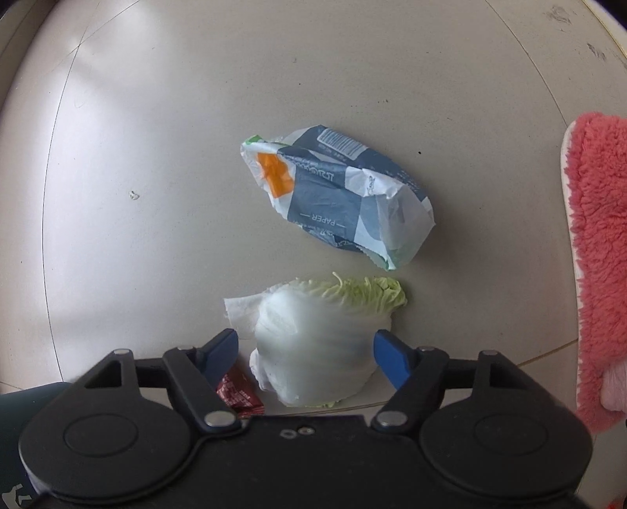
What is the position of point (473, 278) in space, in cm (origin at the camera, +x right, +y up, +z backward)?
(10.8, -0.8, -17.0)

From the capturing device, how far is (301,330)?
0.131m

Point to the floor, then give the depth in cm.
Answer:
[156, 176], 21.5 cm

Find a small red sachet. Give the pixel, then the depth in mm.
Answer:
(237, 393), 184 mm

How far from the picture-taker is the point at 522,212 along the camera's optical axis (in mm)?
166

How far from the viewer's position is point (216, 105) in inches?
8.27

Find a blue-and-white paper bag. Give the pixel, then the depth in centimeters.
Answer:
[341, 199], 15.7 centimeters

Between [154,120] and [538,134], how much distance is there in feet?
1.115

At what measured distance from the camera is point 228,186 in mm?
202

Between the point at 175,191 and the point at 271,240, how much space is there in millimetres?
94

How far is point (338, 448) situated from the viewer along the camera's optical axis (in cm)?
4.8

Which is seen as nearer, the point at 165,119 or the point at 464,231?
the point at 464,231

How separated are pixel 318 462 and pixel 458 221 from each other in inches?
6.88

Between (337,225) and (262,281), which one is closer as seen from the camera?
(337,225)

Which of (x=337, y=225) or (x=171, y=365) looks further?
(x=337, y=225)

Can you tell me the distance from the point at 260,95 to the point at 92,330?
0.264 metres

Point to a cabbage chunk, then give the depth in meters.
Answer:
(313, 344), 0.132 meters

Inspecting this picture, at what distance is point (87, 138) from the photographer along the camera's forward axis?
24.3 cm

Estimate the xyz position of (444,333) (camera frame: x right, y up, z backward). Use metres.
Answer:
(0.088, -0.044, -0.172)

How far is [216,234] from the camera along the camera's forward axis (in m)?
0.201

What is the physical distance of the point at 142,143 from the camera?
0.222m
